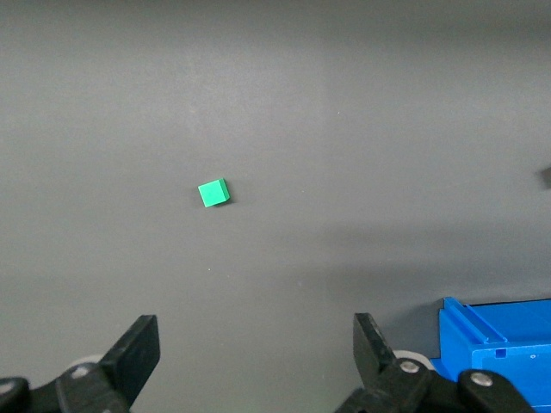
**Which direction, up or down in its own view, must the hand go to point right at the green cube?**
up

